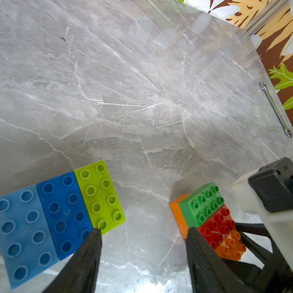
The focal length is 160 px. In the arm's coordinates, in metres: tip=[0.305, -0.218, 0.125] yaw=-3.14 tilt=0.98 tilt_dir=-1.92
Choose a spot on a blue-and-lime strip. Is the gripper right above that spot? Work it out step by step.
Blue-and-lime strip: at (52, 218)
Going straight down, the gripper lands at: (108, 232)
Offset right in the image ~ -0.049 m
Offset up in the image ~ 0.010 m
Image right, in the arm's axes = (cos(yaw), sin(yaw)) = (cos(-3.14), sin(-3.14)) = (-1.000, -0.002)
Image up, in the arm's axes = (-sin(yaw), cos(yaw)) = (0.002, -1.000)
Move = offset right * image right + offset up * image up = -0.049 * (-1.000, -0.002) + 0.010 * (0.002, -1.000) = (0.049, -0.010) m
Goal = tip + move = (0.305, -0.218) + (0.049, -0.010) = (0.354, -0.228) m
Distance to move = sqrt(0.049**2 + (-0.010)**2) = 0.050 m
Lined up (within 0.02 m)? 0.050 >= 0.02, so no
